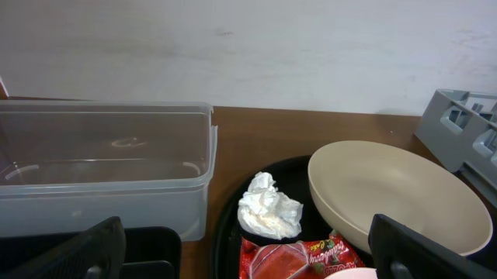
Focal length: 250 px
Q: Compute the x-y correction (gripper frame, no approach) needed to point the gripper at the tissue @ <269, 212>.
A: Right by 1 inch and down by 5 inches
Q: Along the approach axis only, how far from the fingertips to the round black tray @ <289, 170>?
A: 11 inches
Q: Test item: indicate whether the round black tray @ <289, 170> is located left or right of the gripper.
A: Right
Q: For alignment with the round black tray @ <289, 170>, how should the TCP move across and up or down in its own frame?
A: Right by 2 inches and down by 6 inches
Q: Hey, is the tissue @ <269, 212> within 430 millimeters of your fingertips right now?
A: Yes
